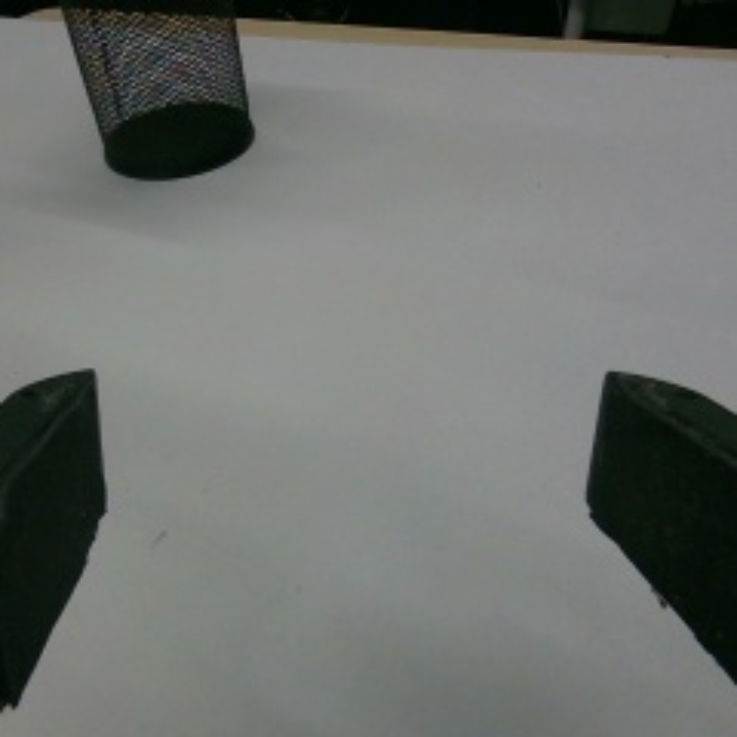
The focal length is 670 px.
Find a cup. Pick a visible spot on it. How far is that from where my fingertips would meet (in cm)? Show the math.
Where the fingertips would meet: pixel (339, 418), depth ≈ 11.2 cm
Cup: pixel (155, 47), depth ≈ 29.7 cm
Forward = object depth − fingertip depth = 29.7 − 11.2 = 18.5 cm
Right of the fingertips ≈ -6.7 cm
Down from the fingertips ≈ -15.2 cm
Distance = √(forward² + right² + down²) = √(18.5² + (-6.7)² + (-15.2)²) = 24.9 cm
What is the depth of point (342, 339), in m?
0.238
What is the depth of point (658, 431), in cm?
8.4
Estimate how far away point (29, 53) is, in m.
0.511
